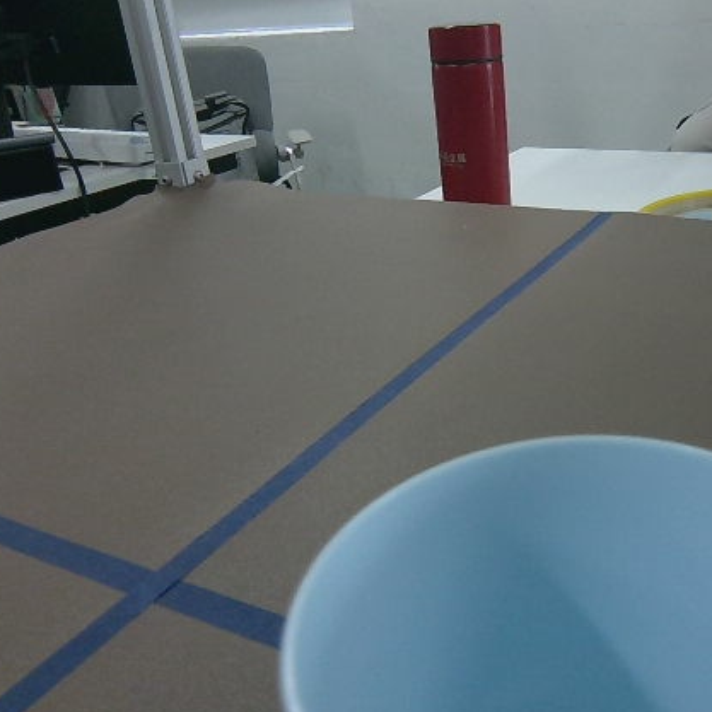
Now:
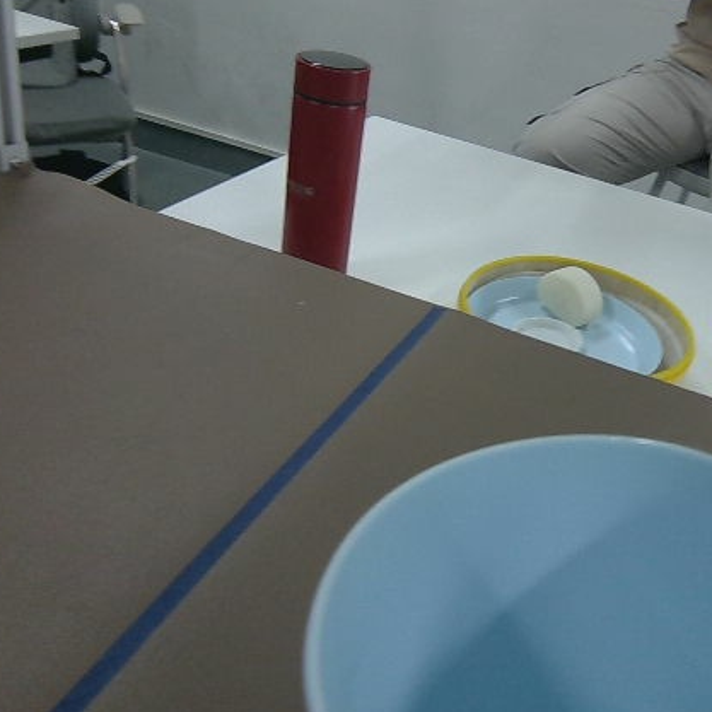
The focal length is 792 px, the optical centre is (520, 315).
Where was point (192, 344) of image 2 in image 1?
[363, 266]
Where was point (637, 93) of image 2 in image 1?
out of view
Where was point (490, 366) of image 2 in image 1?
[671, 241]
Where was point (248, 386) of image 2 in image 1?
[420, 284]
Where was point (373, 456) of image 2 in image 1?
[554, 312]
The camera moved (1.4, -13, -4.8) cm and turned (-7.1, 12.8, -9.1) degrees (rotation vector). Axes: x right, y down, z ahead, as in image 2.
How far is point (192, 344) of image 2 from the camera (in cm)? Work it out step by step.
Same point in image 1: (363, 266)
Lens distortion: small
Corrected for the turn = (363, 266) rotated by (7.1, -12.8, 9.1) degrees = (182, 117)
Disparity in y = 117 − 344 = -227 px
Pixels from centre = 117 − 315 = -198 px
Depth = (focal length × move down − pixels from centre × move ahead) / disparity = (792 × (-13) − (-198) × (-4.8)) / (-227) = (-10296 − 950.4) / (-227) = -11246.4 / (-227) = 49.5 cm
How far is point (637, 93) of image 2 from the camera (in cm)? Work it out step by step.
Same point in image 1: out of view, so can't triangulate
Estimated depth ≈ 141.2 cm
